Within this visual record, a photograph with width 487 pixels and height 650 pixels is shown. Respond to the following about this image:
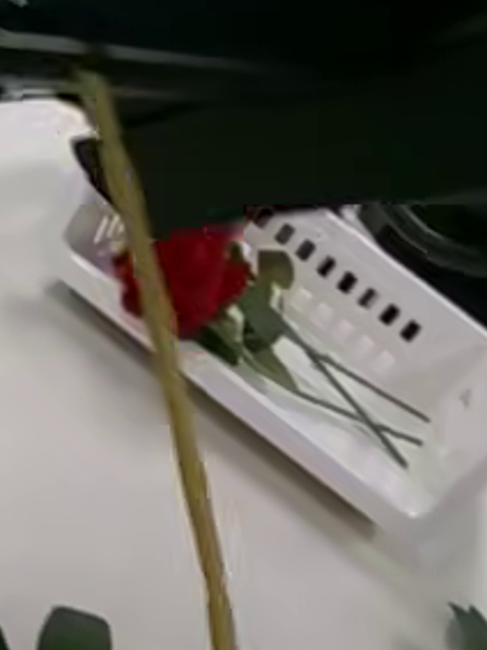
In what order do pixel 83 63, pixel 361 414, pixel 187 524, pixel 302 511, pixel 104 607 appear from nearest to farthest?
pixel 83 63
pixel 104 607
pixel 187 524
pixel 302 511
pixel 361 414

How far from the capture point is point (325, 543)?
62.2 centimetres

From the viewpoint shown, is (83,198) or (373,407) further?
(373,407)

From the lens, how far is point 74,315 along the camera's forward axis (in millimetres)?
665

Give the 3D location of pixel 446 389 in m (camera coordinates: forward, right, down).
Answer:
(0.856, 0.190, 0.061)

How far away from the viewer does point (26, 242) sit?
71.3cm

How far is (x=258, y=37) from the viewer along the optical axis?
0.114m

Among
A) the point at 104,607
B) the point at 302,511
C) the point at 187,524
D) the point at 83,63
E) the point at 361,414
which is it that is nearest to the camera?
the point at 83,63

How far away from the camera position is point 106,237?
747 millimetres

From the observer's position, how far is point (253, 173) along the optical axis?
137mm

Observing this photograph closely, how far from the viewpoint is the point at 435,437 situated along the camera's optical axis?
2.548ft

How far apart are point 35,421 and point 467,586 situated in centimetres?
36.3

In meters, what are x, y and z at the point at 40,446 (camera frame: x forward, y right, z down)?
(0.524, -0.120, 0.072)

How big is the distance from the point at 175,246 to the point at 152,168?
0.489 m

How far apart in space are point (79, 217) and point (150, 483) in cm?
22.0

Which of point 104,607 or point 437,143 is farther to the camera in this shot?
point 104,607

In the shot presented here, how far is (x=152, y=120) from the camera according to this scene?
5.66 inches

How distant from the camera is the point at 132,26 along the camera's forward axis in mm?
105

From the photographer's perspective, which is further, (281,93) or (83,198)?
(83,198)

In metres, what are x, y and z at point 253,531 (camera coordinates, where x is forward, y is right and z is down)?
(0.582, 0.006, 0.134)

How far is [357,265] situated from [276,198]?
2.404ft

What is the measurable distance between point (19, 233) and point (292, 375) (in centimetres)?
26.1

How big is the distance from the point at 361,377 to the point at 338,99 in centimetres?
76.0
